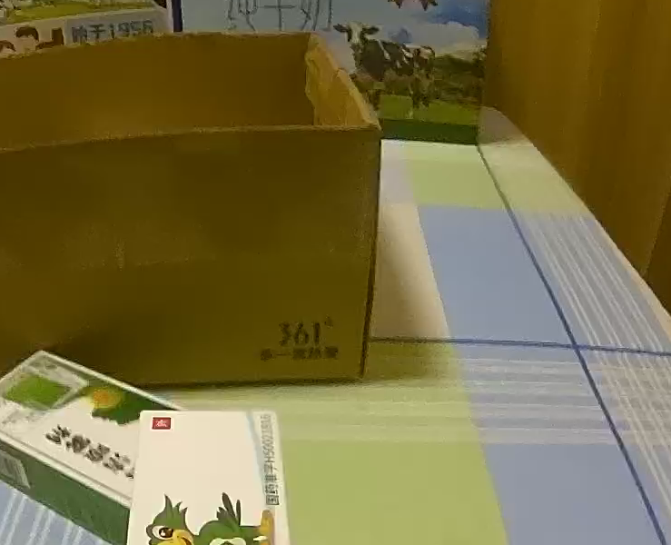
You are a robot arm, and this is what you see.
Say how much deeper the surface at <25, 487> sits than the surface at <254, 418>. (in m)
0.088m
Say how much deeper the surface at <586, 67> sits than the surface at <172, 94>. (in m)
0.304m
Say how much deeper the surface at <292, 73> sits than the surface at <344, 362>. (in m)
0.126m
